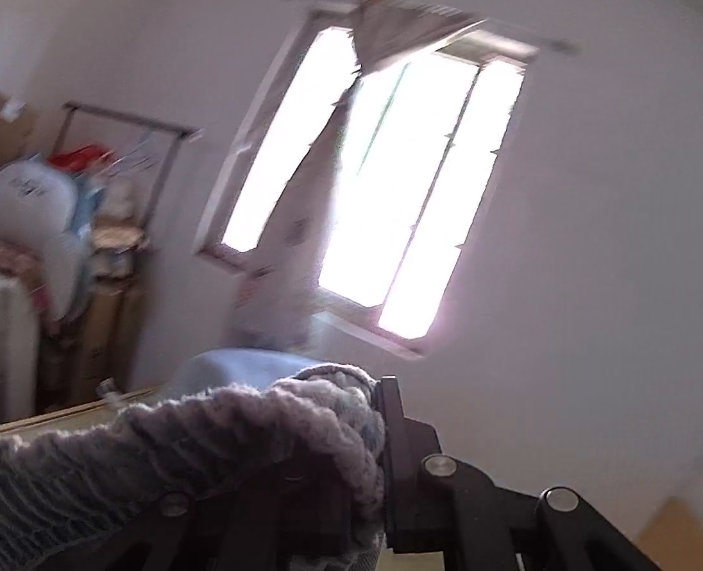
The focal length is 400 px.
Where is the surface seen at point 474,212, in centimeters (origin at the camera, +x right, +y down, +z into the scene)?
(42.0, -25.1, 130.1)

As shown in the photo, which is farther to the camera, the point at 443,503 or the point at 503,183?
the point at 503,183

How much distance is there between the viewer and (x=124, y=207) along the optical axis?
4.950ft

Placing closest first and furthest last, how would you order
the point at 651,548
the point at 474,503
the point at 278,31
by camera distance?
1. the point at 474,503
2. the point at 651,548
3. the point at 278,31

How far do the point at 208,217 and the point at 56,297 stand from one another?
27.62 inches

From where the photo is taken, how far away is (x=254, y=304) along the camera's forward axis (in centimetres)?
131.9

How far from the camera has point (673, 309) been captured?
1.01 m

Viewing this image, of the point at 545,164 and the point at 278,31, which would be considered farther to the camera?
the point at 278,31

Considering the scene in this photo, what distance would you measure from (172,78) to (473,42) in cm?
138.4

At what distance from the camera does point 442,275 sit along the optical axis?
4.359 ft

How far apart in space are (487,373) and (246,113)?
133.5 centimetres

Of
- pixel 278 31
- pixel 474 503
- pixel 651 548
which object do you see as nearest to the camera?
pixel 474 503

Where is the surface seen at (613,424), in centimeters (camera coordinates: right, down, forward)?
(87.5, 46.8, 105.6)

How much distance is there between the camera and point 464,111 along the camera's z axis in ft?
4.30

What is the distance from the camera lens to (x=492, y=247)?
3.965ft

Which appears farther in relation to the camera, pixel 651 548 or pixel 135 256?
pixel 135 256

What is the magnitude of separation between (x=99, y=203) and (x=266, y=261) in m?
0.79

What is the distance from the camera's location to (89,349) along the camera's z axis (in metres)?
1.35

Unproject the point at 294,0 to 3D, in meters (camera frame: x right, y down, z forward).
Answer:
(-0.271, -1.279, 1.427)

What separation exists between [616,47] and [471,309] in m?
1.19

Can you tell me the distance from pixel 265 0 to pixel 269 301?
1.40 meters

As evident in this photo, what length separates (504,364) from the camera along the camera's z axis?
1.18m

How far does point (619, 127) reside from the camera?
1070 millimetres
